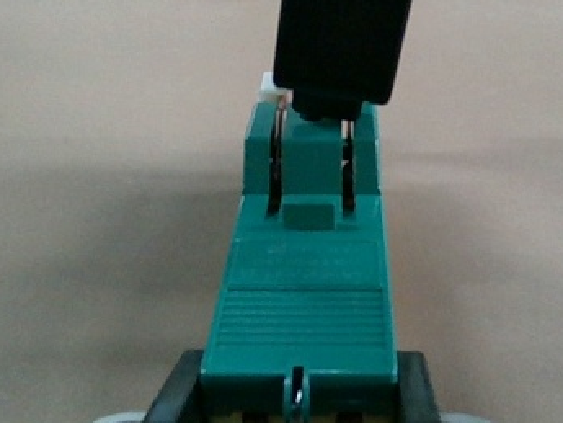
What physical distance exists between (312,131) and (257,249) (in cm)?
4.1

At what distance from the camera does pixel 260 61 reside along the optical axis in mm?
377

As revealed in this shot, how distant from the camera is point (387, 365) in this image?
0.140 metres

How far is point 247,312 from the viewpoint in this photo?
0.510ft

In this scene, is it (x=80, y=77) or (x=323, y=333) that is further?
(x=80, y=77)

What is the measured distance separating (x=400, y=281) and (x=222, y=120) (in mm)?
145

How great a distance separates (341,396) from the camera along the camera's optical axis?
0.141 m

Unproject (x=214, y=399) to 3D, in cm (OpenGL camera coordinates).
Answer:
(-1.4, -4.1, -14.5)

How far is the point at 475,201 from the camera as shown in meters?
0.243

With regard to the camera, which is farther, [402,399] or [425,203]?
[425,203]

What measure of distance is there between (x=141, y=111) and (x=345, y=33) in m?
0.185

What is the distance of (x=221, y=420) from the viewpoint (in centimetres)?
14.9

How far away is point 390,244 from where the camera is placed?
22.4 centimetres

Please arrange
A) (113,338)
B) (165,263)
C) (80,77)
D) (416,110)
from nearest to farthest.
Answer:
(113,338)
(165,263)
(416,110)
(80,77)

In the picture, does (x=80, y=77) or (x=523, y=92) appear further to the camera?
(x=80, y=77)

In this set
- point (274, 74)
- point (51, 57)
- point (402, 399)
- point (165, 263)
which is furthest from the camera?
point (51, 57)

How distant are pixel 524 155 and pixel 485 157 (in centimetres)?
1.8

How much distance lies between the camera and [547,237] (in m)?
0.221

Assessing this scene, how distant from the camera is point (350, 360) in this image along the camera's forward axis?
142mm

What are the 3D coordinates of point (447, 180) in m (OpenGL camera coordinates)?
(0.069, 0.013, -0.257)

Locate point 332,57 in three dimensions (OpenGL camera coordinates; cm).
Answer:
(1.4, 4.1, -16.6)

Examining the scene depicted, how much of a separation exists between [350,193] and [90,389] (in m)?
0.091

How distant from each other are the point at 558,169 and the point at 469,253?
77 mm
